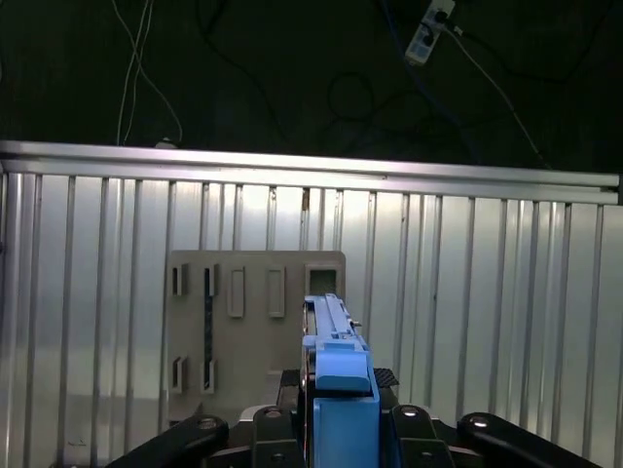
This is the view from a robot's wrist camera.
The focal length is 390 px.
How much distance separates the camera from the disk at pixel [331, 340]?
13.6 cm.
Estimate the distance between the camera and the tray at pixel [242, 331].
45.0 cm.
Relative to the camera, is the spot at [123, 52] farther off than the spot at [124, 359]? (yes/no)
Yes.
